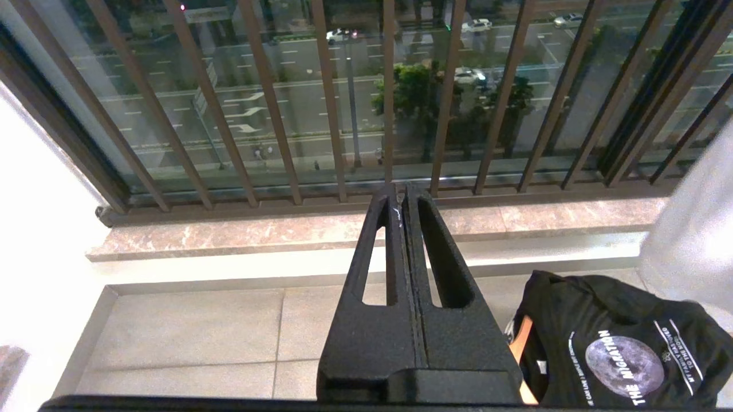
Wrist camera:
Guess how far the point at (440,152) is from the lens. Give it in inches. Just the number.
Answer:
36
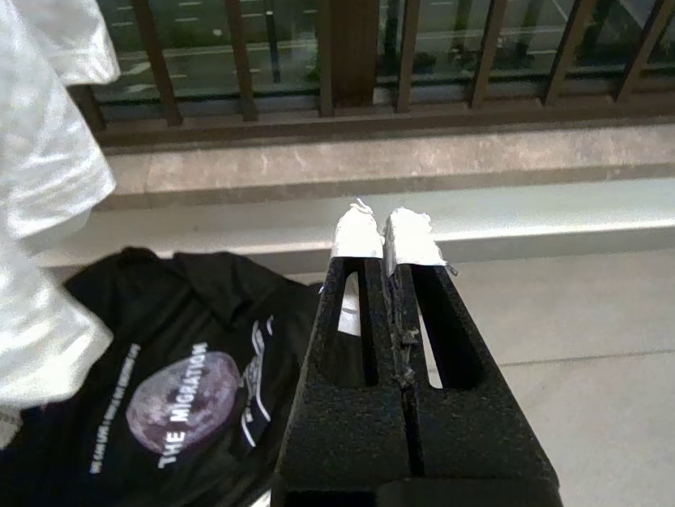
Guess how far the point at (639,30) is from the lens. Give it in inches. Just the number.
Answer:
33
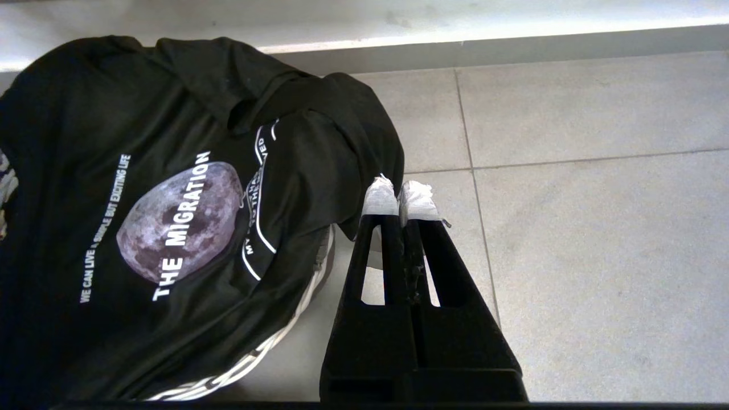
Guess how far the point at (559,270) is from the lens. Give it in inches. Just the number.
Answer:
25
